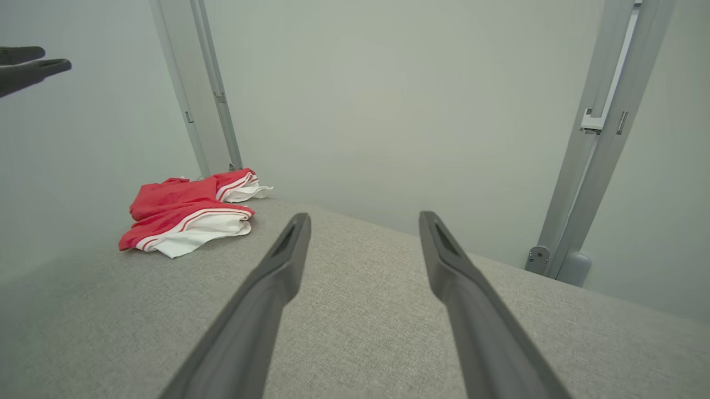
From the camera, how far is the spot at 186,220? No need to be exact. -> 38 centimetres
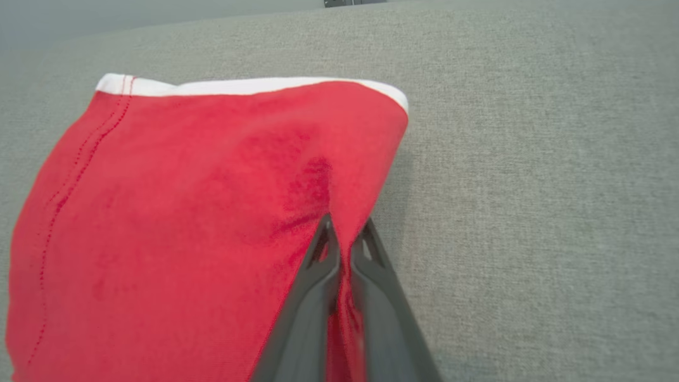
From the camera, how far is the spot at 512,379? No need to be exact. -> 12 centimetres
